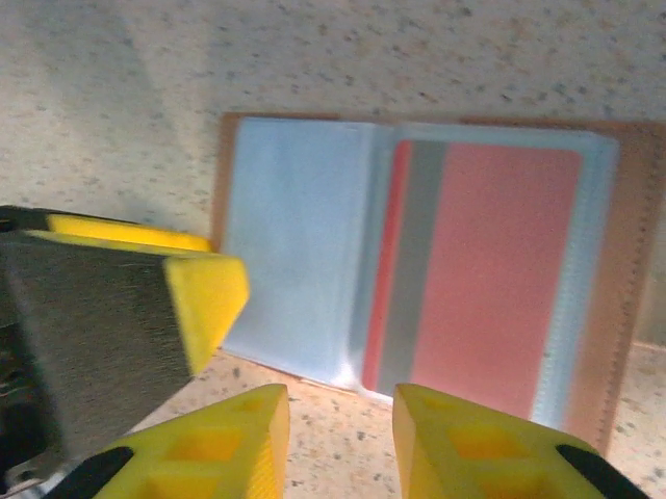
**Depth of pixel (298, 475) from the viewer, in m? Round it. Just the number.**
0.17

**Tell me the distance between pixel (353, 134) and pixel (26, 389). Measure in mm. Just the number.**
122

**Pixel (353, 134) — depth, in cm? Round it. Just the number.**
15

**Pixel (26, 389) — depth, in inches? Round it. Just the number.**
4

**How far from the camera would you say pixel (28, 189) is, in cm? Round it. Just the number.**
25

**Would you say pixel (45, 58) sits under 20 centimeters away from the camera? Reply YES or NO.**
NO

